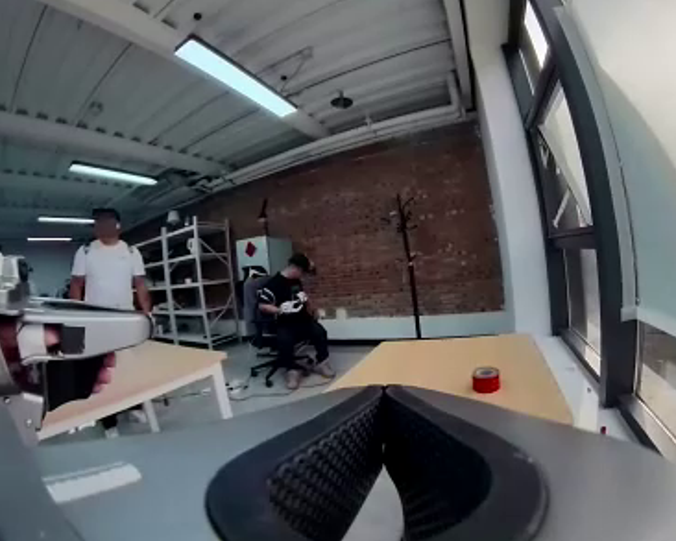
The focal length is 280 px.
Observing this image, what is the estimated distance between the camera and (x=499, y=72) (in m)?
1.523

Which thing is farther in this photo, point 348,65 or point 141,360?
point 348,65

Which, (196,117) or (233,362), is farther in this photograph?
(233,362)

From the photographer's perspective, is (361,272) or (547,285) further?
(361,272)

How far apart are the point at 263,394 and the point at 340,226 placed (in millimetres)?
2091

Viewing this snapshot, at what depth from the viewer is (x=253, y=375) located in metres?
2.835

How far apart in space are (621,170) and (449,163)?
2312 millimetres

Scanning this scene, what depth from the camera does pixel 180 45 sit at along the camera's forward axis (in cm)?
136.7

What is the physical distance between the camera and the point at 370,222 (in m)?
3.279

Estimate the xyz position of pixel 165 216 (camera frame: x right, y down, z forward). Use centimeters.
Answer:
(-343.8, -100.2, 513.8)

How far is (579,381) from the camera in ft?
3.160

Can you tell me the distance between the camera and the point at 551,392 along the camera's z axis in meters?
0.479

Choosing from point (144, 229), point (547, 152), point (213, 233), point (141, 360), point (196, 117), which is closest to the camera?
point (141, 360)

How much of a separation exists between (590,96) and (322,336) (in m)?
2.632

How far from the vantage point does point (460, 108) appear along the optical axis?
232.7 cm

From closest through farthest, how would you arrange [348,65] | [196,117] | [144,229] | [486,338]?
[486,338] → [348,65] → [196,117] → [144,229]

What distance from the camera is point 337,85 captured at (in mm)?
2484

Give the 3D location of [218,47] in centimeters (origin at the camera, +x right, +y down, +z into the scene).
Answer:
(-99.8, -171.2, 176.1)

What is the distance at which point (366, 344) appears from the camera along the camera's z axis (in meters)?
3.463

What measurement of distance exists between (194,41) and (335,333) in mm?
3318

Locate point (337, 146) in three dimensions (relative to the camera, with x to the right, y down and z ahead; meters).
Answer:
(-0.038, -1.484, 3.171)

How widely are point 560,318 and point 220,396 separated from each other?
2028mm

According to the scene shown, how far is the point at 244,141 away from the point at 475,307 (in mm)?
3591
